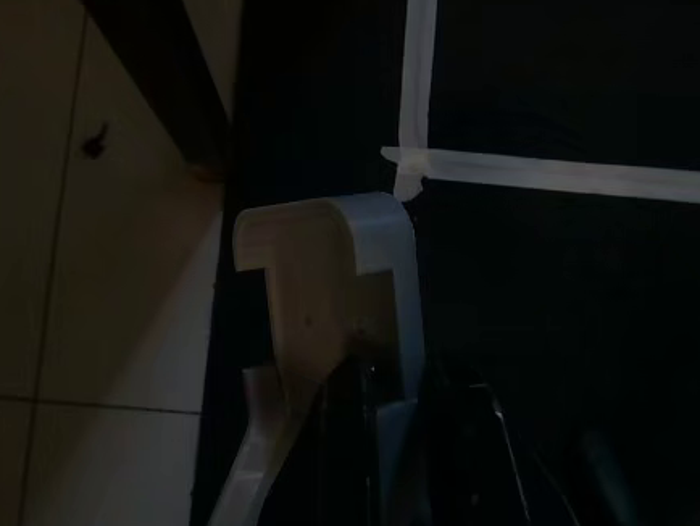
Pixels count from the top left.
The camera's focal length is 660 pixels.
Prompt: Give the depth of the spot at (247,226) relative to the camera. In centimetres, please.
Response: 14 centimetres

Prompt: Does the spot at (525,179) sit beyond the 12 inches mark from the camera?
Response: yes

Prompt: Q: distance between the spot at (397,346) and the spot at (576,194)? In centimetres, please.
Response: 66 centimetres

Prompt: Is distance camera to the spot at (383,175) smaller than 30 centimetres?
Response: no

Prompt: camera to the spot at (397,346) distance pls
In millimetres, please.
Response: 100 millimetres

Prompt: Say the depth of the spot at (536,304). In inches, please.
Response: 27 inches

